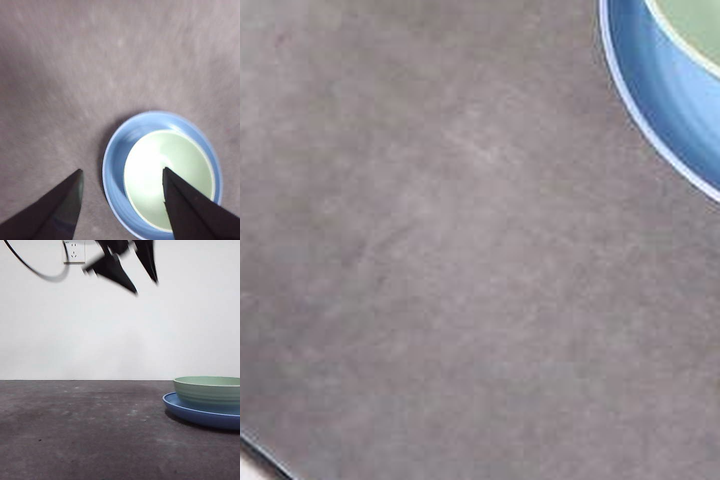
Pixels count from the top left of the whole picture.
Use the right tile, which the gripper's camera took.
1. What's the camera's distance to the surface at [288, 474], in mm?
373 mm
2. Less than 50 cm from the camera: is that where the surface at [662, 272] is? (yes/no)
yes
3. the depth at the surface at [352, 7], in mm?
414 mm
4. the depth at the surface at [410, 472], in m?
0.357 m
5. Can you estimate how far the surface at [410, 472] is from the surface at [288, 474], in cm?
5.1 cm
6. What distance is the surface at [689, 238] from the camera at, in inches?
13.6 in
